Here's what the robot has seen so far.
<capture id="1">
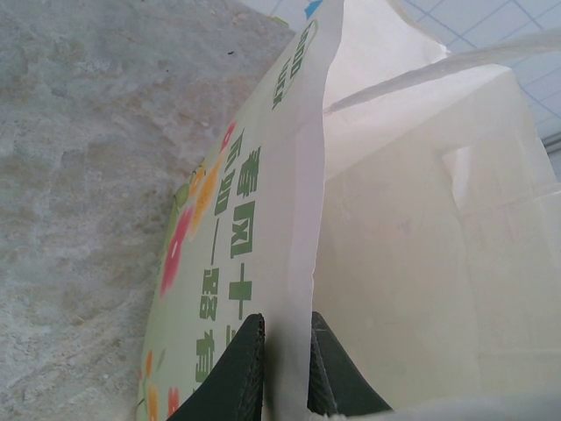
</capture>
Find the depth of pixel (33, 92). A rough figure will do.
Roughly 30 cm.

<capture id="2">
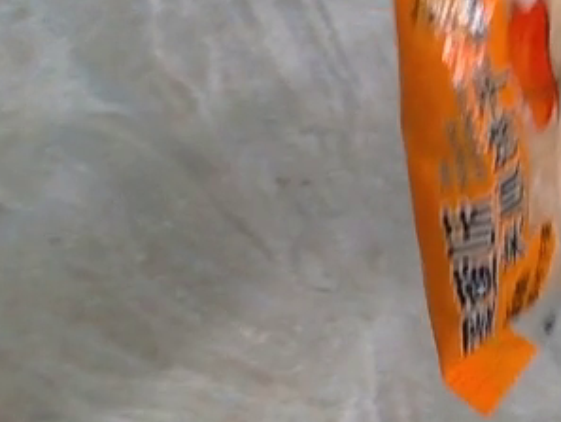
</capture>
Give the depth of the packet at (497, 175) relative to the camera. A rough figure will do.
Roughly 15 cm.

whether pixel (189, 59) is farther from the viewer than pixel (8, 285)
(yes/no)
Yes.

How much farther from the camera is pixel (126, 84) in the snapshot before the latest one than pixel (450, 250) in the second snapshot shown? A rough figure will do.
20 cm.

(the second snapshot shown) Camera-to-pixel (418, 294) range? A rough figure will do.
Roughly 37 cm.

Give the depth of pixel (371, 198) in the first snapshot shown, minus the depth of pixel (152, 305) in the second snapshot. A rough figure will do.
-8 cm.

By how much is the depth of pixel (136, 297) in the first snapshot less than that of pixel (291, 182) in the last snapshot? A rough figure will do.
9 cm.

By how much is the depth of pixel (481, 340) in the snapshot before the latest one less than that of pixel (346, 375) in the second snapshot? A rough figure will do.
16 cm.

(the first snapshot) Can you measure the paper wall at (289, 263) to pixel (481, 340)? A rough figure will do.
Roughly 14 cm.

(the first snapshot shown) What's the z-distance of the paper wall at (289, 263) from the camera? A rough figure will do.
Roughly 9 cm.

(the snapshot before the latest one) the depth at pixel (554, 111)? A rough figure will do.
Roughly 71 cm.

